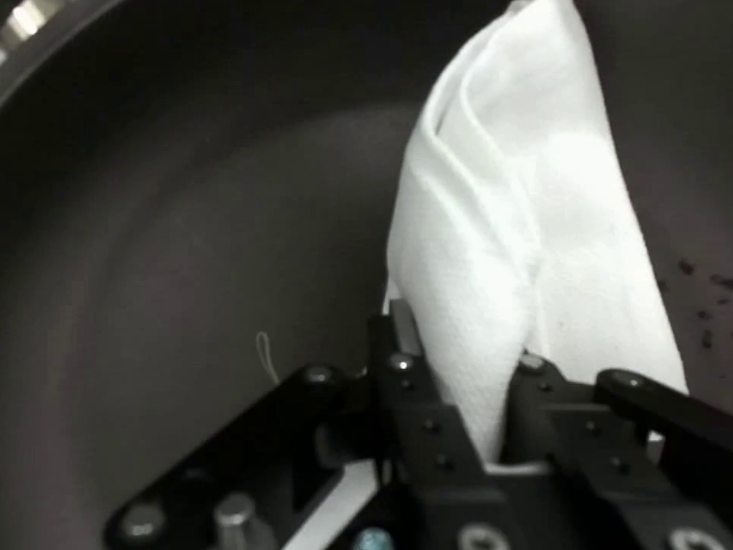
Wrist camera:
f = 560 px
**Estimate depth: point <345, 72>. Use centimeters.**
~18.1 centimeters

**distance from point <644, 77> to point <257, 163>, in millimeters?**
~121 millimeters

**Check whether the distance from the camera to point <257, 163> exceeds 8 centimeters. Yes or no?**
Yes

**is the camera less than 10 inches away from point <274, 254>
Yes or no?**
Yes

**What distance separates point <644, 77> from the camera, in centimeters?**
~17.0 centimeters

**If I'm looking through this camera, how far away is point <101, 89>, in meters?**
~0.160 meters

